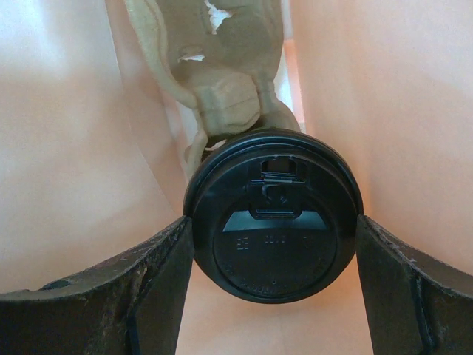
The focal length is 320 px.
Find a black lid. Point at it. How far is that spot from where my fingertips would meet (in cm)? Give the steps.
Where the fingertips would meet: pixel (277, 223), depth ≈ 14.9 cm
Black lid: pixel (273, 207), depth ≈ 14.4 cm
Ahead = object depth - fingertip depth = 14.4 - 14.9 = -0.5 cm
Right of the fingertips ≈ -0.2 cm
Down from the fingertips ≈ -0.8 cm
Straight-line distance = √(ahead² + right² + down²) = √((-0.5)² + (-0.2)² + (-0.8)²) = 1.0 cm
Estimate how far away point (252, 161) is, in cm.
13.7
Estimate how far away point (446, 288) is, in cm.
7.1
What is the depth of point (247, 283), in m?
0.151
